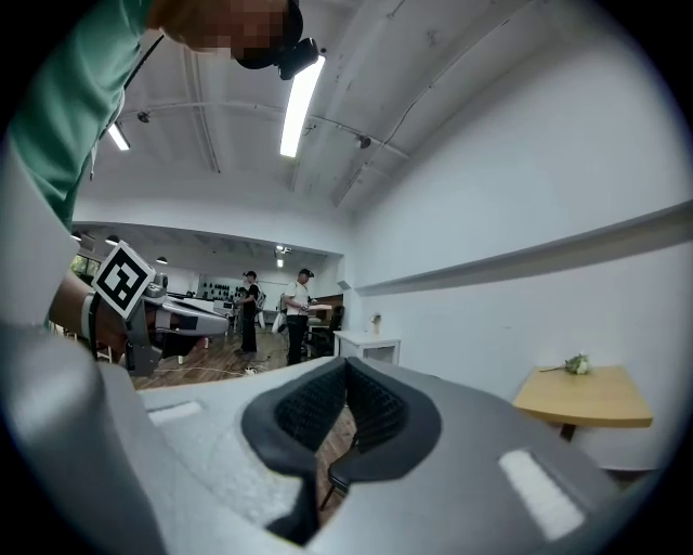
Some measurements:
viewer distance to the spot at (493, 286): 41 inches
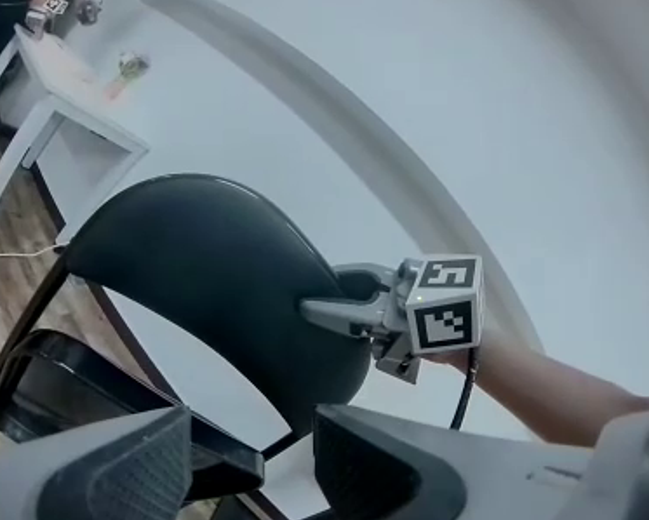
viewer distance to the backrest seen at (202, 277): 10 inches
